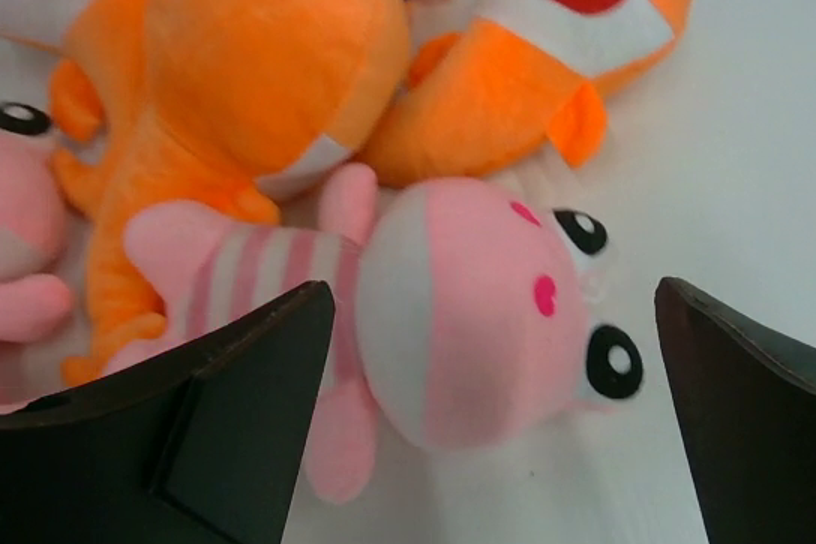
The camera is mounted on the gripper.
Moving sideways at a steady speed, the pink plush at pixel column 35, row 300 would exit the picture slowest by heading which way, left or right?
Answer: right
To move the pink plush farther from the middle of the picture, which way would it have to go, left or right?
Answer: left
